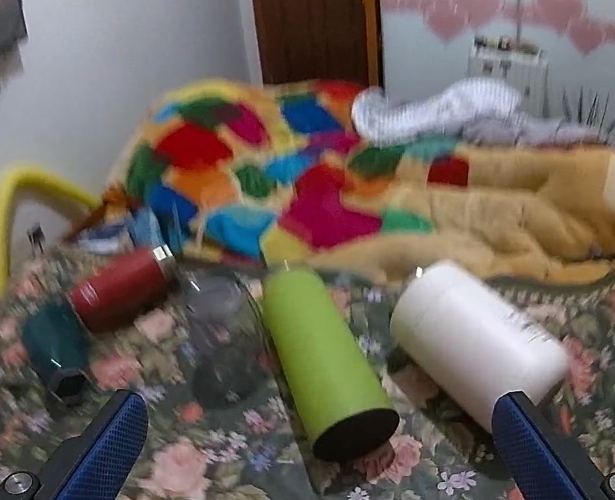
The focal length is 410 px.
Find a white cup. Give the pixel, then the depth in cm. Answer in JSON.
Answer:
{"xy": [474, 341], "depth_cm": 26.5}

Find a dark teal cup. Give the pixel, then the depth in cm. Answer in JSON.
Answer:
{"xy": [56, 350], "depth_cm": 33.6}

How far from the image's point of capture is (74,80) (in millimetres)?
1385

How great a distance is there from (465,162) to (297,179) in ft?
1.11

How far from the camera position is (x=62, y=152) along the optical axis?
1391 millimetres

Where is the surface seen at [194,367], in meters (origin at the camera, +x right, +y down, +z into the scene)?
(-0.108, 0.110, 0.372)

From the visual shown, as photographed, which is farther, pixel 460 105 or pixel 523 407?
pixel 460 105

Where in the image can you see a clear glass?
[225, 337]

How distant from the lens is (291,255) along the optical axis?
24.79 inches

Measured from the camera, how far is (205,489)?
0.896 ft

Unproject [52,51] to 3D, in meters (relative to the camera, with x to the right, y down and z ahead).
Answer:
(-0.982, -0.788, 1.235)

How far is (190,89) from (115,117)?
816mm

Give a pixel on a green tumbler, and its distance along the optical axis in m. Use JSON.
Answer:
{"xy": [324, 357], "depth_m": 0.294}

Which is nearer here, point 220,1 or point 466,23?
point 466,23

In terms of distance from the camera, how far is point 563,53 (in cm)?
160.7

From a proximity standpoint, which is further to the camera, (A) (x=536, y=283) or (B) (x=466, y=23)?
(B) (x=466, y=23)

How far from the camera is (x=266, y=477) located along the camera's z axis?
10.92 inches

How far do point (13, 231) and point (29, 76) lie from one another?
571 millimetres

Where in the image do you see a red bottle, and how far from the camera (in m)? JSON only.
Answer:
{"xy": [122, 289], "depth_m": 0.420}

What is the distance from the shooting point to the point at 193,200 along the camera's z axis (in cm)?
74.9

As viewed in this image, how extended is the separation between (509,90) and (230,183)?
80.7cm

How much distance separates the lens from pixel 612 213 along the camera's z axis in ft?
1.71
